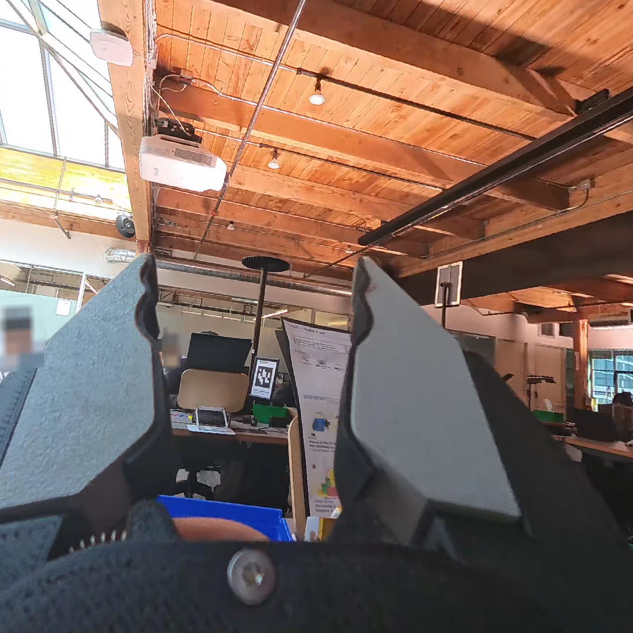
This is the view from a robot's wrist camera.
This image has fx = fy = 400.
depth to pixel [559, 272] (m)	5.05
range to pixel [608, 22] (m)	2.79
estimated depth of pixel [328, 407] (m)	0.80
pixel [619, 156] camera depth (m)	4.36
depth reading for pixel [457, 5] (m)	2.64
pixel [49, 414]-pixel [364, 6] closer to camera	pixel [49, 414]
